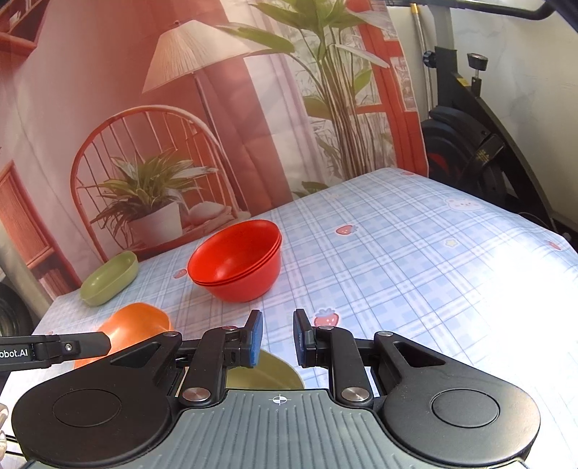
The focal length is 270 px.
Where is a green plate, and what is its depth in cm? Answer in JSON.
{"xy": [271, 373], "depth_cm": 19.4}
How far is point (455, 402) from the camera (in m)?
0.046
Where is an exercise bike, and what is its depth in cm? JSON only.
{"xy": [472, 153], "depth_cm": 52.9}
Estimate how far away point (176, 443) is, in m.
0.040
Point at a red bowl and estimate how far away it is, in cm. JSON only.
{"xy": [244, 246], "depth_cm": 36.1}
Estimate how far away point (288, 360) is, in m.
0.229
